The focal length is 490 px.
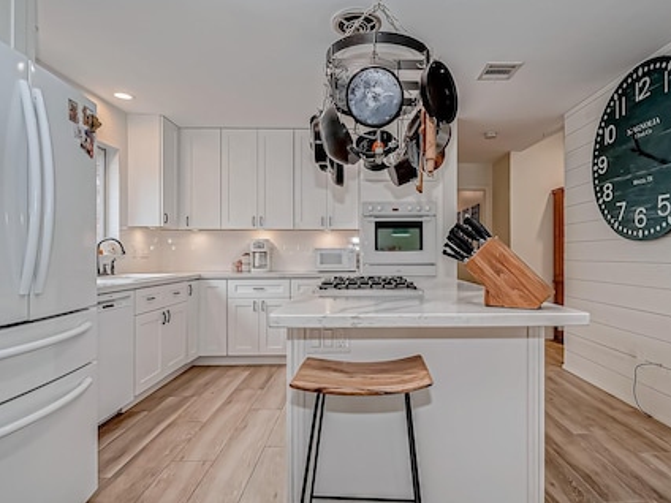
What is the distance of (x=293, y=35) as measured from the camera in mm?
2711

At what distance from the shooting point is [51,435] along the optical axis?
1.84 meters

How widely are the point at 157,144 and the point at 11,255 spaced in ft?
10.2

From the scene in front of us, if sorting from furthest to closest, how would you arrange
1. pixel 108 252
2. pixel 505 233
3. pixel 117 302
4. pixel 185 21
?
1. pixel 505 233
2. pixel 108 252
3. pixel 117 302
4. pixel 185 21

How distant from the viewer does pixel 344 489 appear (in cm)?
189

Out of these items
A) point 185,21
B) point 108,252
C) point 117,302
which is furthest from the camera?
point 108,252

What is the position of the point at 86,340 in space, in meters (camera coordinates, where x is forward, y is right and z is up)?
(2.06, -1.05, -0.37)

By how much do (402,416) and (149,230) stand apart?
11.9ft

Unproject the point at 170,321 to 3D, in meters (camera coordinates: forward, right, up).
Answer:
(4.00, -1.35, -0.56)

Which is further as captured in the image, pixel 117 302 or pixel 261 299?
pixel 261 299

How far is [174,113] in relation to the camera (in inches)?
171

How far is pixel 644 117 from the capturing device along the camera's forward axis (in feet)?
10.2

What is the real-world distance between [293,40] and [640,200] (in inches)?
96.3

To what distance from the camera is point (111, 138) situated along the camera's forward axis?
410cm

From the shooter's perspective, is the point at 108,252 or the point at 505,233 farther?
the point at 505,233

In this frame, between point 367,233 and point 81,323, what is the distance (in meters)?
2.65

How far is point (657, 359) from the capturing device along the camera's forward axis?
3226 mm

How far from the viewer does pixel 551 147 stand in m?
6.20

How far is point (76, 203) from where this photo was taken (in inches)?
76.2

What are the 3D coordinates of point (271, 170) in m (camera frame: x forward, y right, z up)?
(4.91, -0.66, 0.83)

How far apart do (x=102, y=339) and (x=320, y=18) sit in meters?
2.27

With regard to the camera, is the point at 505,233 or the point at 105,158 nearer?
the point at 105,158

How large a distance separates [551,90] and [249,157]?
2.82m
